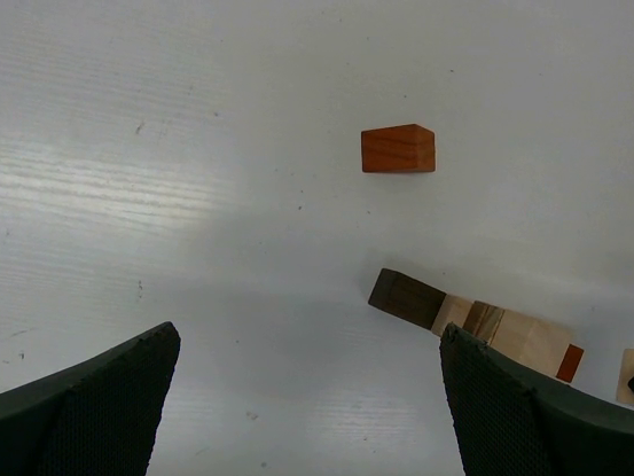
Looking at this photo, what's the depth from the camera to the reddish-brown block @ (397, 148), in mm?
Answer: Around 314 mm.
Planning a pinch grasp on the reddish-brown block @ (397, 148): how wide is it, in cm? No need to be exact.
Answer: 3 cm
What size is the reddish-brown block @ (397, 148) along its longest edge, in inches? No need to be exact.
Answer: Roughly 2 in at its longest.
